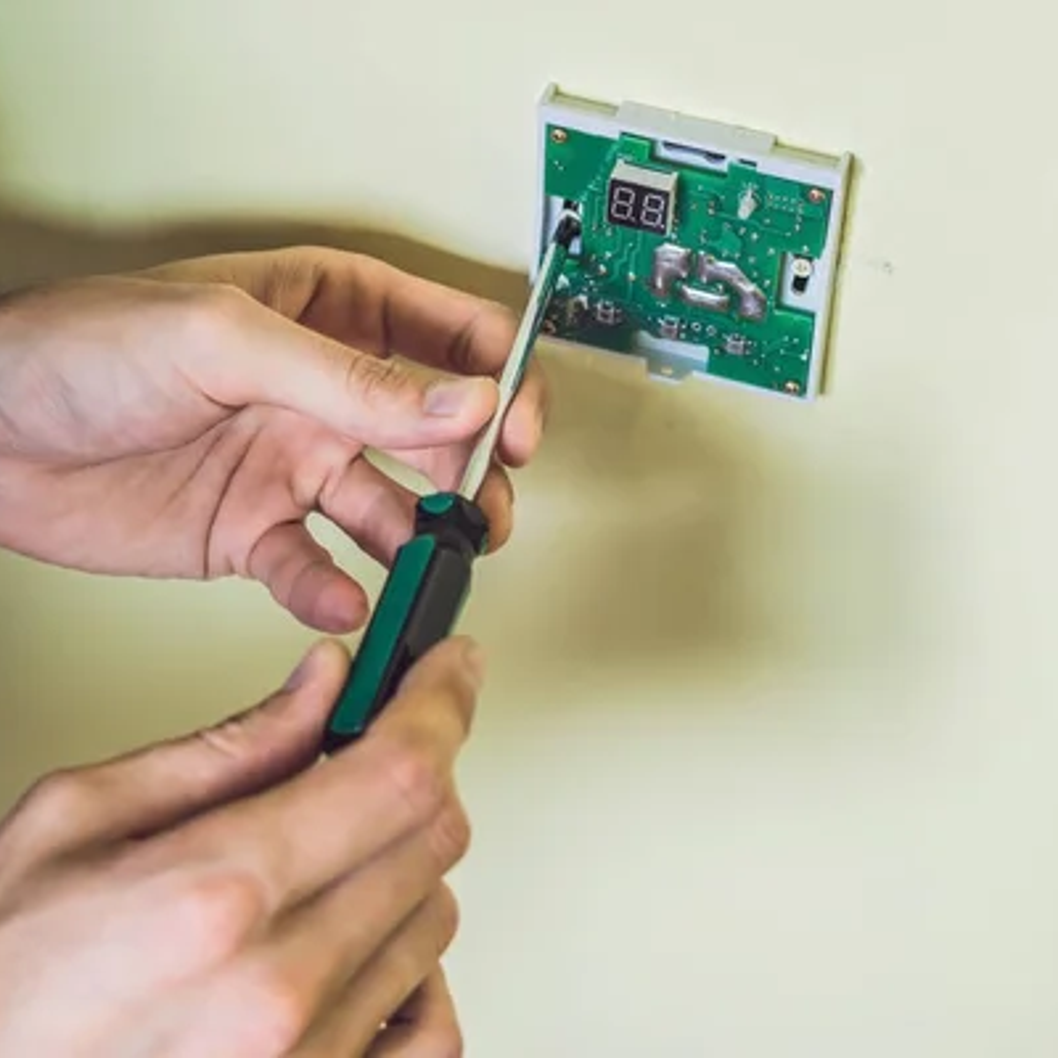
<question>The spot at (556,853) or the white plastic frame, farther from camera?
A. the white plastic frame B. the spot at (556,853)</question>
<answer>B</answer>
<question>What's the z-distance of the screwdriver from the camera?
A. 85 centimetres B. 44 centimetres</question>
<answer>A</answer>
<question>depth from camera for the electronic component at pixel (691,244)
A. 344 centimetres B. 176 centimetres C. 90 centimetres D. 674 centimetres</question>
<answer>C</answer>
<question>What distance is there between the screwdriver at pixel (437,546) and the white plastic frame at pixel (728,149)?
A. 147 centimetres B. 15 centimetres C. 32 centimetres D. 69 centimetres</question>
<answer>B</answer>
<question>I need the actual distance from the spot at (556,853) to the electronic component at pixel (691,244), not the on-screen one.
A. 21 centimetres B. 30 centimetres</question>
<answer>B</answer>
